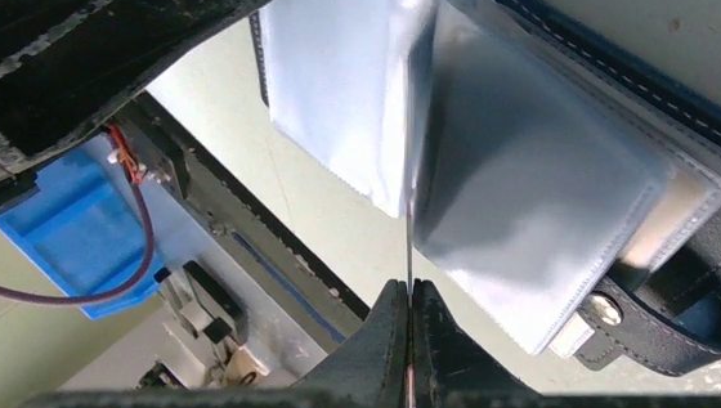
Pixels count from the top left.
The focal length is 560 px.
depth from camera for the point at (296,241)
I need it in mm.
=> 323
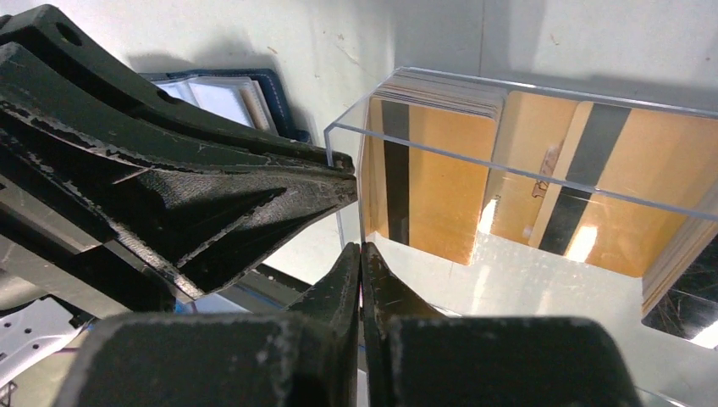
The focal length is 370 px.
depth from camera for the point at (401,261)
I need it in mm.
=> 278
